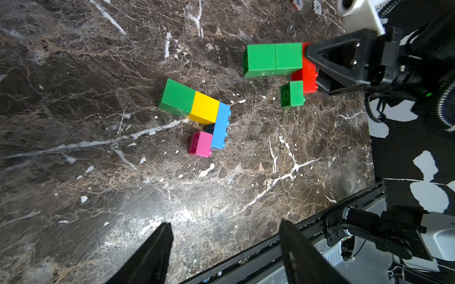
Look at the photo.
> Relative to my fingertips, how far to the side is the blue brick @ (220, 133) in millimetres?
left: 4
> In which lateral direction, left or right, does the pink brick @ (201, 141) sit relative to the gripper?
left
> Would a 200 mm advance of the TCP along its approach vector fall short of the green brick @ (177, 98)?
No.
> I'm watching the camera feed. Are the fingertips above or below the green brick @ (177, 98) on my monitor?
Below.
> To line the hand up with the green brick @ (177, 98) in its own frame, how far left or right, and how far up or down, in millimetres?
left: 59 / up: 38
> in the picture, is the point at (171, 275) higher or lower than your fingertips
Lower.
